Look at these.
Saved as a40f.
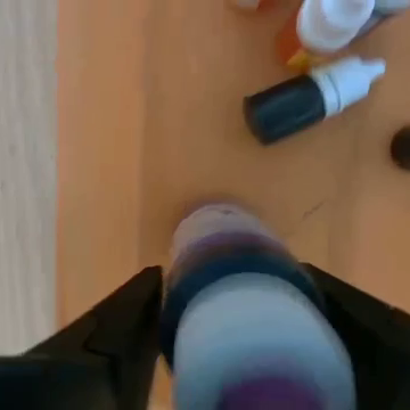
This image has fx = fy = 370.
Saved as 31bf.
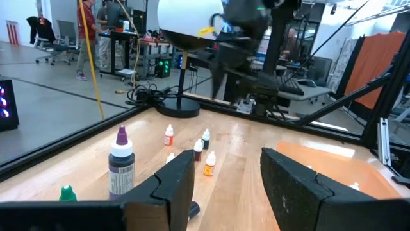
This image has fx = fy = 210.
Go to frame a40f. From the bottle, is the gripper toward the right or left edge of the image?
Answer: left
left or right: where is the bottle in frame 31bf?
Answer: left
